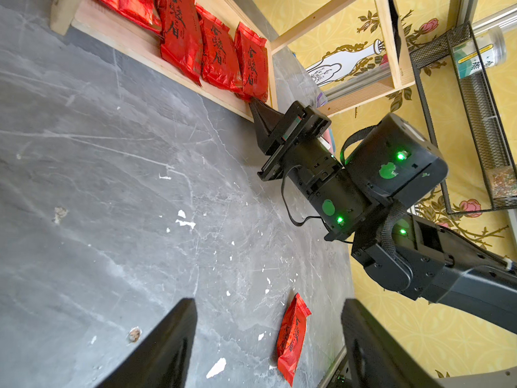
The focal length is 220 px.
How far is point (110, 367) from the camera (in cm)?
16.1
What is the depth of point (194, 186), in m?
0.25
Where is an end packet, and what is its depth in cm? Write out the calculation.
Position in the image: (251, 64)
Opposite edges: (249, 28), (254, 97)
Size in pixels = √((254 − 249)² + (97 − 28)²) = 69 px
Actual size ≈ 9.6 cm
Depth = focal length × actual size ÷ size in pixels = 220 × 9.6 ÷ 69 = 30.6 cm
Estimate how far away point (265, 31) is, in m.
0.48
